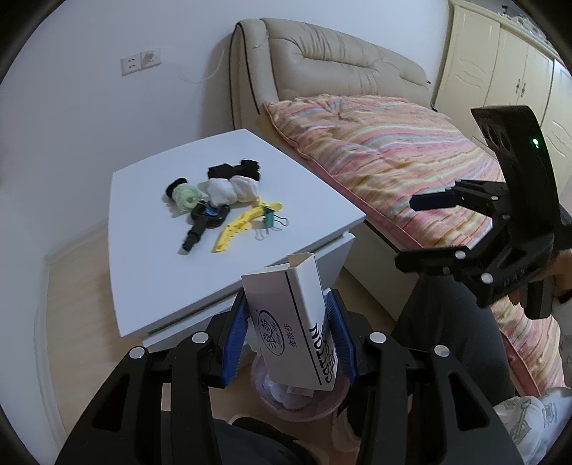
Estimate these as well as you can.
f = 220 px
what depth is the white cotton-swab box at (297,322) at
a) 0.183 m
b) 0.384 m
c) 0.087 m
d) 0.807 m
c
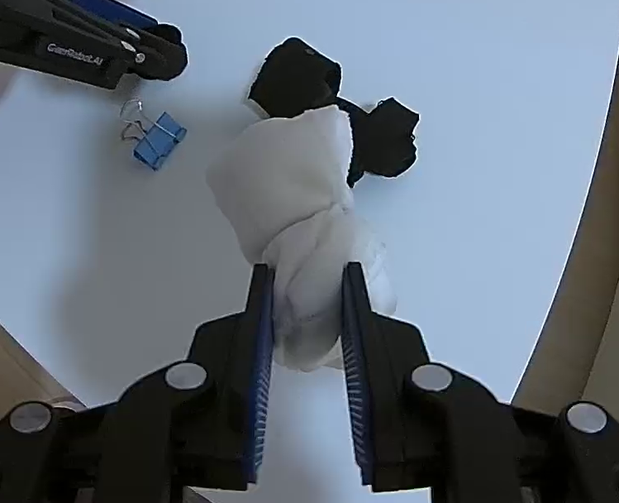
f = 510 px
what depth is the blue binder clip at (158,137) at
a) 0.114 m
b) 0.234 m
b
